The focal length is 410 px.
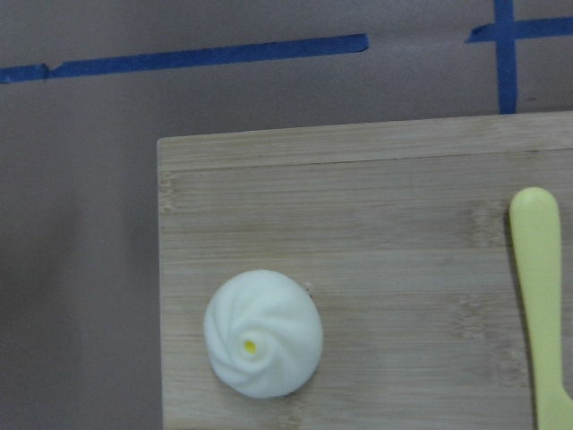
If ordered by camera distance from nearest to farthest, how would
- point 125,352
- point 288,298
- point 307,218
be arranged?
point 288,298 < point 307,218 < point 125,352

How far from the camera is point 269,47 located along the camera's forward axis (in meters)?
0.234

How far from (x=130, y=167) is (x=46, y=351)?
120 millimetres

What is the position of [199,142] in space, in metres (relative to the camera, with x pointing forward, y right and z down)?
(0.224, -0.048, -0.038)

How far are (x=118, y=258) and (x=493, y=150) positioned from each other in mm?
210

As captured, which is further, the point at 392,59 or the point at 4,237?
the point at 4,237

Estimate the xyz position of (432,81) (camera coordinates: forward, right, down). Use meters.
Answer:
(0.221, 0.078, -0.071)

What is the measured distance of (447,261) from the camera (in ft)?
0.665

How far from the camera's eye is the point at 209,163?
222 millimetres

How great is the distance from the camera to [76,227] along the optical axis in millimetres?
245

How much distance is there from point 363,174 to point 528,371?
12.2cm

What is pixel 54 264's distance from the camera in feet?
0.809

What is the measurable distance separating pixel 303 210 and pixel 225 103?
0.078m

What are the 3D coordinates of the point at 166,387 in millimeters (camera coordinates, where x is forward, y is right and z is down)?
(220, -64, 92)

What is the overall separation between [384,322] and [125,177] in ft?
0.542

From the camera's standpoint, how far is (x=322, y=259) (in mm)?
212

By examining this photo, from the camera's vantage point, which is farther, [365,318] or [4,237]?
[4,237]

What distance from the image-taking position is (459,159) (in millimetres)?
204

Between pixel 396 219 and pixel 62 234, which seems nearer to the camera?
pixel 396 219

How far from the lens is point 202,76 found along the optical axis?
238mm

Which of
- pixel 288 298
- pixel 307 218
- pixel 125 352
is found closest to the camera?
pixel 288 298

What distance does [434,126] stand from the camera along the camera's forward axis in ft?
0.680

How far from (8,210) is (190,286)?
0.424 ft
